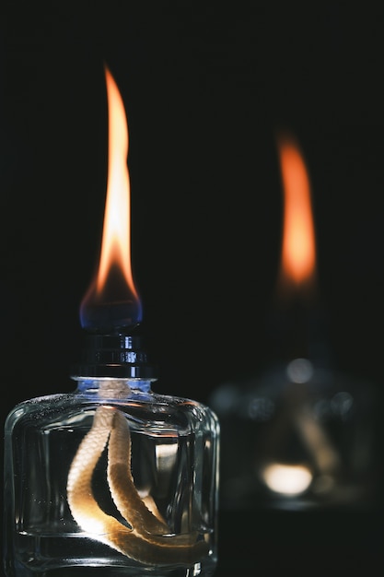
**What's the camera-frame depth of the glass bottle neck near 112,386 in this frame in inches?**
around 17.9 inches

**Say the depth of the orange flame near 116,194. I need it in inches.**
around 18.6 inches

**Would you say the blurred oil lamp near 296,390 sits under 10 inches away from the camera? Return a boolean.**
false

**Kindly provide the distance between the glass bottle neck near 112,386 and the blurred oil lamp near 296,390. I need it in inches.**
around 10.5 inches

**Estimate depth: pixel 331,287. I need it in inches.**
around 31.8 inches

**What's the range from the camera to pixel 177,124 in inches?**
around 28.5 inches

